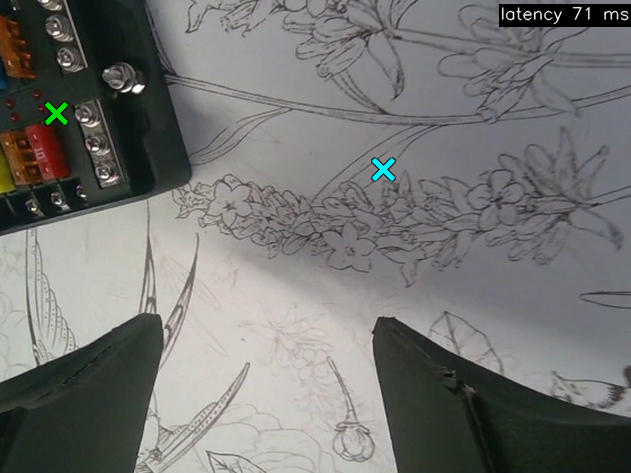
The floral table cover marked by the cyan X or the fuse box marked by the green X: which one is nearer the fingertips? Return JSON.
{"value": "floral table cover"}
